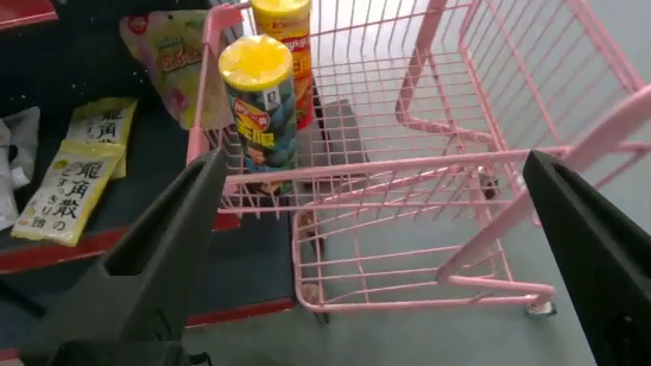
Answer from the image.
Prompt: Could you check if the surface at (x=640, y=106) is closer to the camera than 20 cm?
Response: no

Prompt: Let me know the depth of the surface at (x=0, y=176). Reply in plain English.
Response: The picture puts the surface at (x=0, y=176) at a depth of 69.2 cm.

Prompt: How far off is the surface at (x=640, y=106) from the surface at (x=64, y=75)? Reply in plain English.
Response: As the crow flies, the surface at (x=64, y=75) to the surface at (x=640, y=106) is 85.7 cm.

